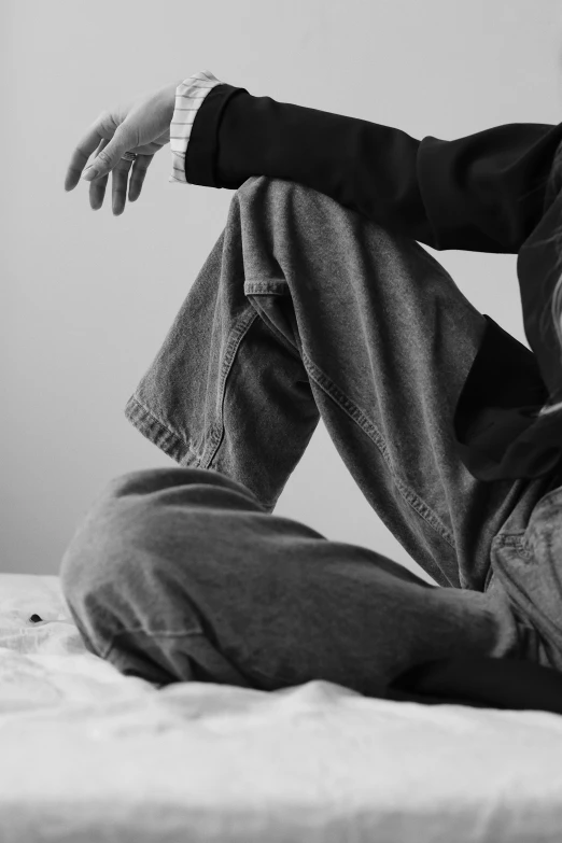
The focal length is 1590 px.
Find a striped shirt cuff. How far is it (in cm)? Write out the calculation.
Position in the image: (186, 117)
Opposite edges: (170, 181), (199, 71)
Size in pixels = √((199 − 170)² + (181 − 71)²) = 114 px
True size ≈ 11.5 cm
Distance = focal length × true size ÷ size in pixels = 1590 × 11.5 ÷ 114 = 160.4 cm
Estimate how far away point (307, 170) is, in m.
1.554
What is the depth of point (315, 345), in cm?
151.8
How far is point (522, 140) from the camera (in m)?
1.476
